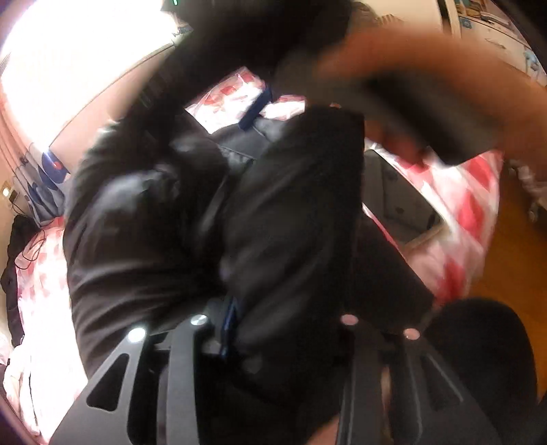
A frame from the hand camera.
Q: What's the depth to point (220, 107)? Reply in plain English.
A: Relative to the camera, point (220, 107) sits at a depth of 57.5 cm.
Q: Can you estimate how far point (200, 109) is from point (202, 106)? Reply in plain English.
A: distance from point (202, 106) to point (200, 109) is roughly 1.7 cm
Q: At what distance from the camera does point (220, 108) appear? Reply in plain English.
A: The depth of point (220, 108) is 57.3 cm.
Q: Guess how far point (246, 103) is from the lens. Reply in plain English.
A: The depth of point (246, 103) is 54.7 cm.
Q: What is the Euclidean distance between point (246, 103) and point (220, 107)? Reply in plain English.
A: Point (246, 103) and point (220, 107) are 9.3 cm apart.
